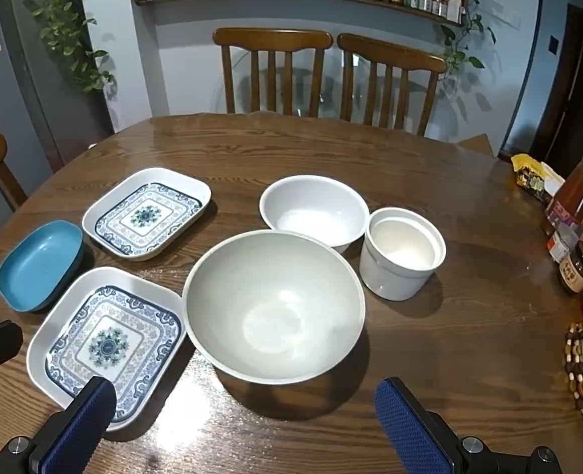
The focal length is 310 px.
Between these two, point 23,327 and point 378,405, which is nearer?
point 378,405

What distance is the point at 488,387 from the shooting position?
239 mm

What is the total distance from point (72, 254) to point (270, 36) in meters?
1.027

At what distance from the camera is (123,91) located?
1.141m

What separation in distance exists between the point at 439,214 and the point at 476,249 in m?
0.075

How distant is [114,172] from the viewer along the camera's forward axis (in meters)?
0.447

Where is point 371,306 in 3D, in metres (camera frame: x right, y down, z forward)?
(0.081, 0.067, 0.296)

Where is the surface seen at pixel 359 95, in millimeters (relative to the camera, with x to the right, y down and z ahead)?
(295, -594, 1177)

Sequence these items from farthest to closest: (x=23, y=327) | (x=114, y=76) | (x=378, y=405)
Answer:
1. (x=114, y=76)
2. (x=23, y=327)
3. (x=378, y=405)

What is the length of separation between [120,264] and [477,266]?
1.439 ft

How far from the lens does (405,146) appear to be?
0.560 meters

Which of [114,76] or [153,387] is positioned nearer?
[153,387]

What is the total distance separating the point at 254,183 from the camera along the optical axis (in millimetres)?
426

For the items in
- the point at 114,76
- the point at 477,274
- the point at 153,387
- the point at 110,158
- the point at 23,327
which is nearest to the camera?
the point at 153,387

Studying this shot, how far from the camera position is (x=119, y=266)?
1.012 feet

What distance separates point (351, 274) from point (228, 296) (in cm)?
10.8

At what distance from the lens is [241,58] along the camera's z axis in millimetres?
1126

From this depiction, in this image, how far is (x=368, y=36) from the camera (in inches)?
42.47

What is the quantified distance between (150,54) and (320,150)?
1.113 meters

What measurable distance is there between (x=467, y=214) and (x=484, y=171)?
0.679 ft

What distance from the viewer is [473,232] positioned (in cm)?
40.0

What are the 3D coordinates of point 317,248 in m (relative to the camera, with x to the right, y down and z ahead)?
(0.023, 0.010, 0.271)

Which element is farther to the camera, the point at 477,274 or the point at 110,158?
the point at 110,158
